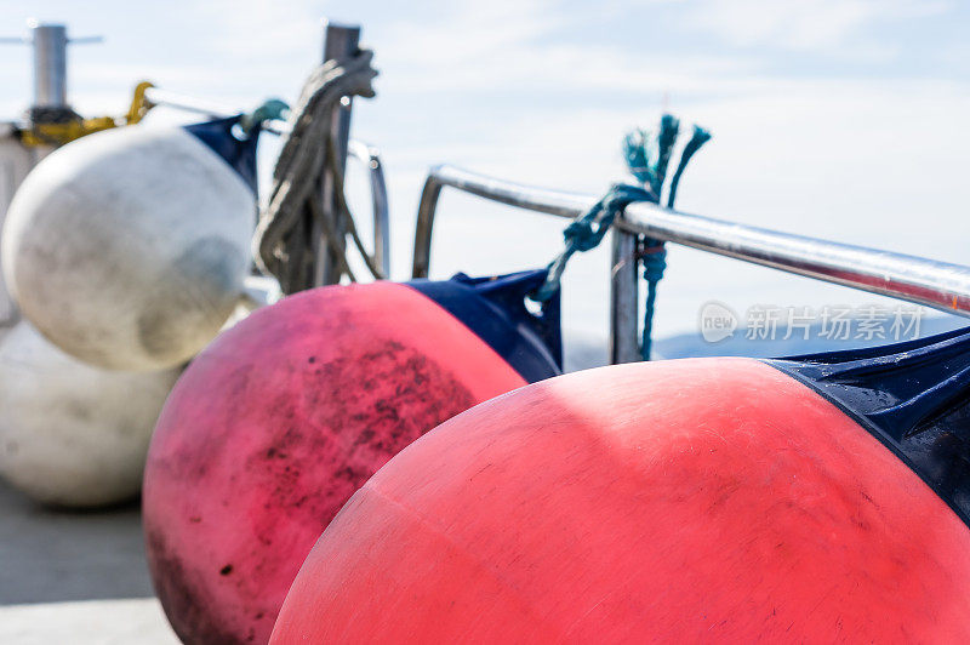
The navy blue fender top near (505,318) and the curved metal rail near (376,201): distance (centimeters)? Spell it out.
One hundred one centimetres

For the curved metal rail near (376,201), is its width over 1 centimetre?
Yes

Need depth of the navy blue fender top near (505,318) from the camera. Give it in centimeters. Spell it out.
One hundred seventy centimetres

